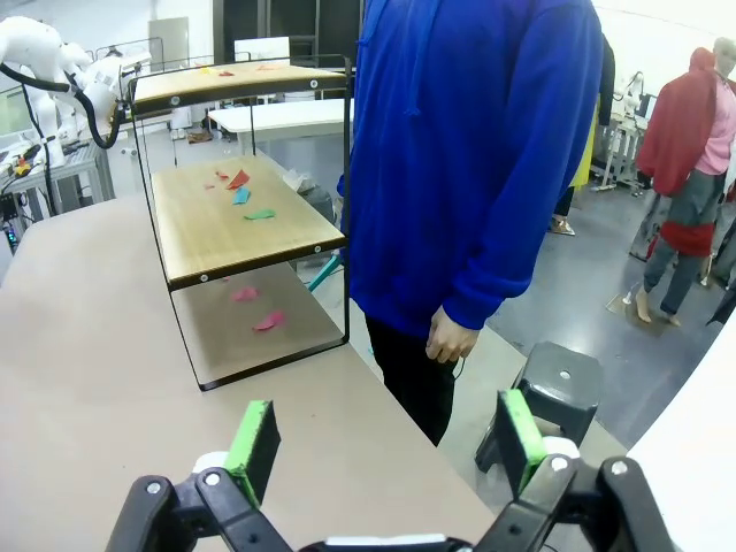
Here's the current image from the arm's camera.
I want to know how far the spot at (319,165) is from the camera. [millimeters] 3032 mm.
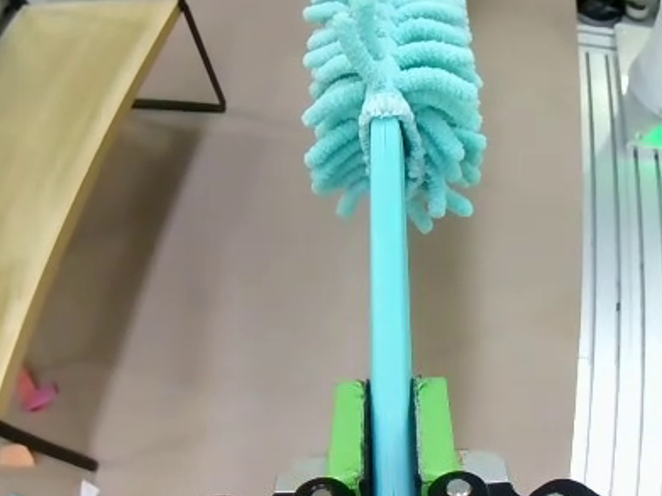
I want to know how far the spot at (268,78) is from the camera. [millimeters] 685 mm.
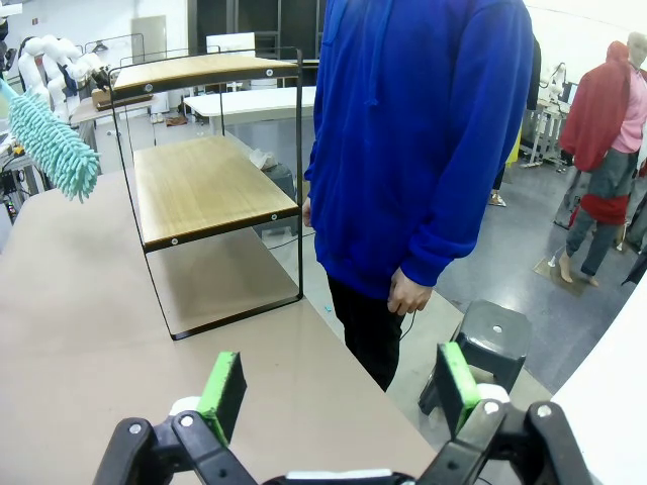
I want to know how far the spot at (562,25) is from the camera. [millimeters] 3681 mm.
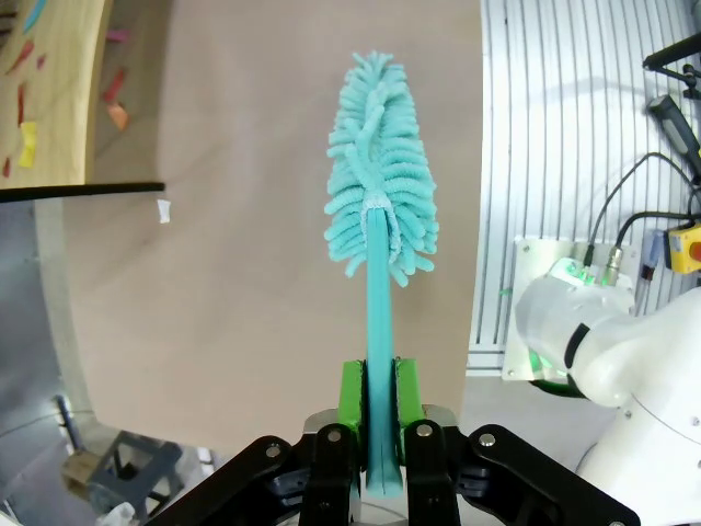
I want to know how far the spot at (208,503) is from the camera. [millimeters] 93 mm.
